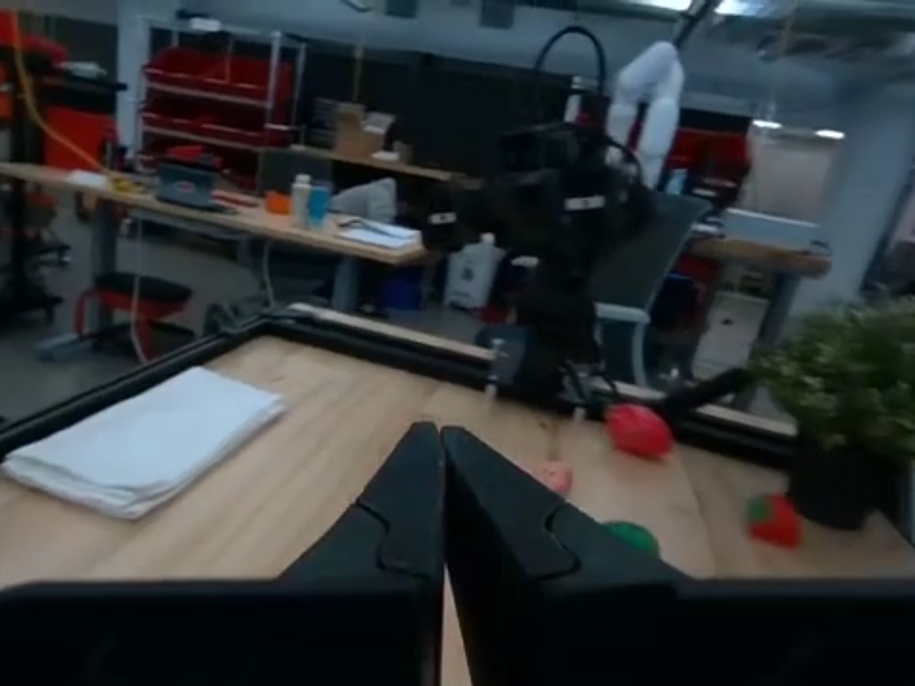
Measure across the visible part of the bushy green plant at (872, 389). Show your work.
Real size ≈ 13.0 cm
Opposite edges: (872, 304), (872, 452)
Apparent size = 452 - 304 = 148 px
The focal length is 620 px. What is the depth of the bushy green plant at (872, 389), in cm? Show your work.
Distance = focal length * real size / apparent size = 620 * 13.0 / 148 = 54.5 cm
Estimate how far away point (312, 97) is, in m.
4.455
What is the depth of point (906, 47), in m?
3.881
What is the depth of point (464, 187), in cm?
57.0
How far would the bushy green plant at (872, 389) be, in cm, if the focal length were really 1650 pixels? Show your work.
Distance = focal length * real size / apparent size = 1650 * 13.0 / 148 = 144.9 cm
